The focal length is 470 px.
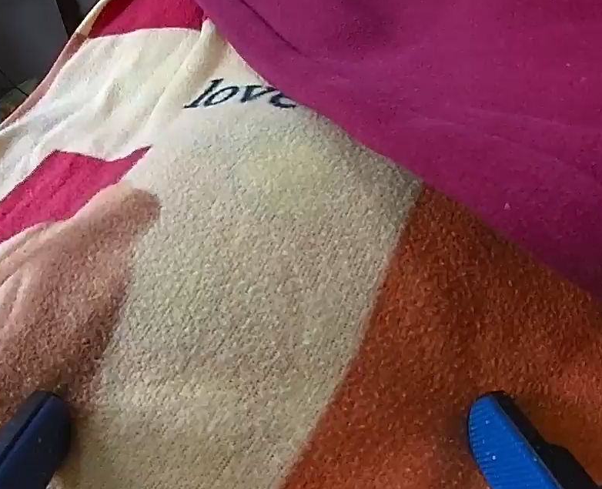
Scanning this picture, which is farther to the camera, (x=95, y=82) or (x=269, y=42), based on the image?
(x=95, y=82)

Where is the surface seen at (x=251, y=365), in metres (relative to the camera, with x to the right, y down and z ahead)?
(-0.011, 0.028, 0.107)

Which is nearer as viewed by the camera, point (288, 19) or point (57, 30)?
point (288, 19)

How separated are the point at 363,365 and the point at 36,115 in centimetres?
24.1

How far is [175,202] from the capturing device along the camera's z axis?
0.442 ft

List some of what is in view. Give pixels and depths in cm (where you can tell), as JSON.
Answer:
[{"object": "maroon fleece garment", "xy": [543, 84]}, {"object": "patterned blanket", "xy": [242, 278], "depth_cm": 11.9}]

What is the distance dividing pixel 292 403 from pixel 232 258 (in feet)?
0.14

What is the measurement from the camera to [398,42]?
168 mm

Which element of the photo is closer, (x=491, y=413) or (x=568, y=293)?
(x=491, y=413)

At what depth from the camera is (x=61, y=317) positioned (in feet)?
0.37

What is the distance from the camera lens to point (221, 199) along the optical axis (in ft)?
0.44

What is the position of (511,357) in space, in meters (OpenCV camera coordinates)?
(0.053, 0.028, 0.108)

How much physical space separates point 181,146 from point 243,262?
0.186ft

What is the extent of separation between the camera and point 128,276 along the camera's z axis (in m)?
0.12

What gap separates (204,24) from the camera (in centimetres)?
23.1

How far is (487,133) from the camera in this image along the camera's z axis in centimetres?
10.2

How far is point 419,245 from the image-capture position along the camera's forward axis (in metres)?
0.12
